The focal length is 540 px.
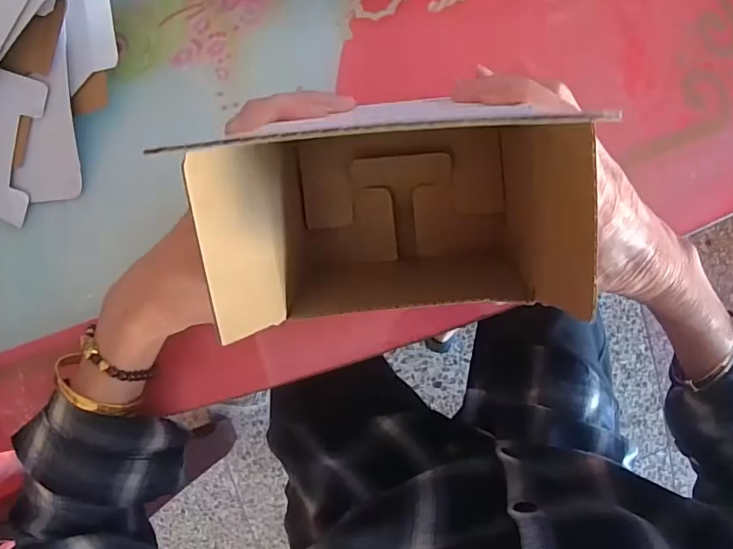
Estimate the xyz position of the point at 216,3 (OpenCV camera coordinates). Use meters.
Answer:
(-0.104, -0.190, 0.331)

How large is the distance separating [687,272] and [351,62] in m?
0.243

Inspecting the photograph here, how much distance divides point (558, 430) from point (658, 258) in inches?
11.96

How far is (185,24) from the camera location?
33.3 centimetres

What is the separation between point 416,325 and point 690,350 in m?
0.172

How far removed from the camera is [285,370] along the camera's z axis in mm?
318

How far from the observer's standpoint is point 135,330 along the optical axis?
272 millimetres

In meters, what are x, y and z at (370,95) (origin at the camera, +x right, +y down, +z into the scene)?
(0.003, -0.111, 0.318)

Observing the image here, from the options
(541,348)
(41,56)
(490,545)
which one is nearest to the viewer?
(41,56)

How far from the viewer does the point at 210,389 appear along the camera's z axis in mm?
316

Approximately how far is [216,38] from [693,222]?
0.343 m

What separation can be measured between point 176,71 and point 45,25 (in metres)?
0.102

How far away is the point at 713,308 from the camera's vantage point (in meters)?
0.269

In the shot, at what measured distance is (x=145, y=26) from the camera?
1.101 ft

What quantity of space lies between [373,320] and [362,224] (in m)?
0.056

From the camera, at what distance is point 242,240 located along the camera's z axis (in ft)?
0.692

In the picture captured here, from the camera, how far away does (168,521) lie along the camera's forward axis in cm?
117.1

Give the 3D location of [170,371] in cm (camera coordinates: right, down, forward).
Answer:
(-11.9, 6.1, 30.9)

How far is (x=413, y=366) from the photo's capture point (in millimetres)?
1146

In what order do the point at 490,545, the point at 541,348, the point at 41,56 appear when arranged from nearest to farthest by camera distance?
the point at 41,56, the point at 490,545, the point at 541,348

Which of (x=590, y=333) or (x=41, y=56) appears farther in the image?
(x=590, y=333)

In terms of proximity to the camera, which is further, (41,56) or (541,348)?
(541,348)
